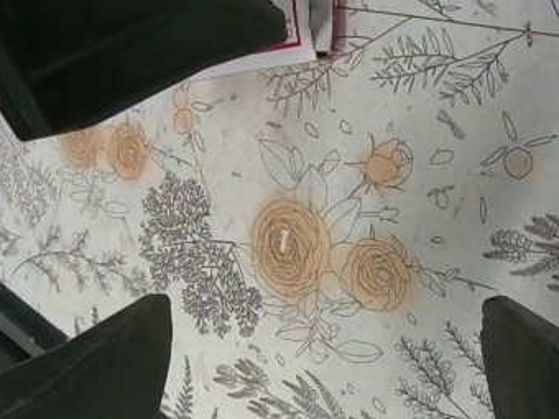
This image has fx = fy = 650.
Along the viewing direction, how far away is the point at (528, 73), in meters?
I'd estimate 0.188 m.

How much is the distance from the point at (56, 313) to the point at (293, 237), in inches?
My estimate is 7.1 in.

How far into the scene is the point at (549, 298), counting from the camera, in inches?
It's roughly 7.4 in from the lens.

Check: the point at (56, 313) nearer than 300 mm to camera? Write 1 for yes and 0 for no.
0

